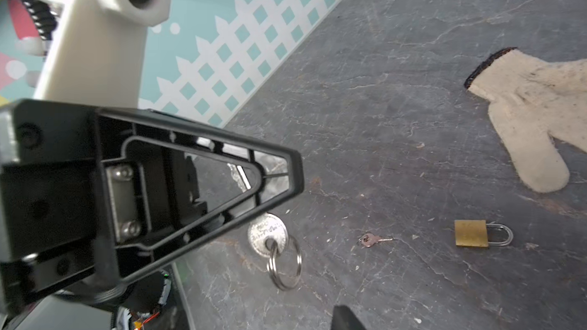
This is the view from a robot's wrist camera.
Which direction in the picture, right or left, would the brass padlock travel if it were pushed directly toward the gripper?
A. right
B. left
Answer:
B
Would pulling the small key near column 370, row 238 toward the brass padlock mean dragging it to the right in the image?
A. yes
B. no
Answer:
A
Suppose the gripper grabbed at its current spot and missed the small key near column 370, row 238; from the camera's view, was the small key near column 370, row 238 to the left or right of the miss?
A. right
B. left
Answer:
A
